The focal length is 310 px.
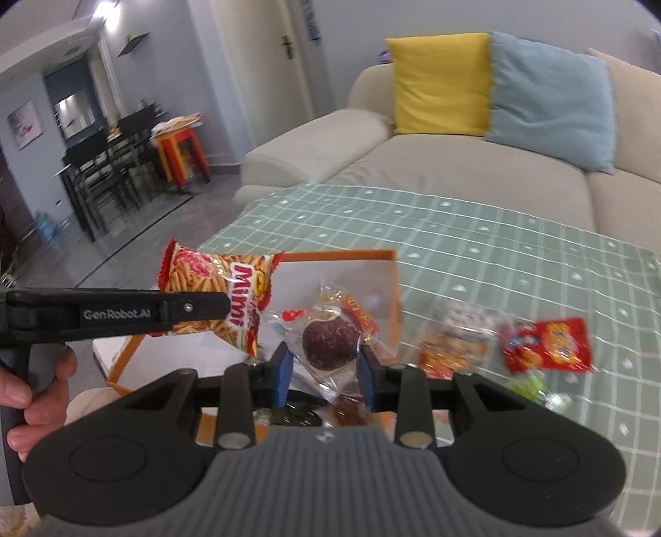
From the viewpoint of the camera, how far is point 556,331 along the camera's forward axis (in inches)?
11.62

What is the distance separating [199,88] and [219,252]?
2.076 meters

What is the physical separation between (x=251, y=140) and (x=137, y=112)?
3.767ft

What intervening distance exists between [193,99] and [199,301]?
2.590 meters

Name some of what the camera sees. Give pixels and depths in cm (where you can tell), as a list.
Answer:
- red packet (545,345): 28.8 cm
- clear wrapper (331,331)

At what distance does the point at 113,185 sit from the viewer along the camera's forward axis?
2.424 meters

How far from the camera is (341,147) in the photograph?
944 millimetres

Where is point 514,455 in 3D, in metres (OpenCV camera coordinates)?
(0.038, 0.035, 0.046)

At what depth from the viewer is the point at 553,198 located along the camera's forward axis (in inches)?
21.53

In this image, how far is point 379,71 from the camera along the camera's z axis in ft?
3.613

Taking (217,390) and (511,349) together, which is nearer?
(217,390)

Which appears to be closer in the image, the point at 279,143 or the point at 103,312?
the point at 103,312

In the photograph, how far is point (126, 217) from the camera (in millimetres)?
2375

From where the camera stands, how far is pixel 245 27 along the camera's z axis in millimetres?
1848

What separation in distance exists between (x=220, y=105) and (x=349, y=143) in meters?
1.574

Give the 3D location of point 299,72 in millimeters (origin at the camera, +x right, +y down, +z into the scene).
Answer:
(-250, -1957, 2484)

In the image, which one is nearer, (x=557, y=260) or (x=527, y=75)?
(x=557, y=260)

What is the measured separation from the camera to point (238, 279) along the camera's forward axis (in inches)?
8.49
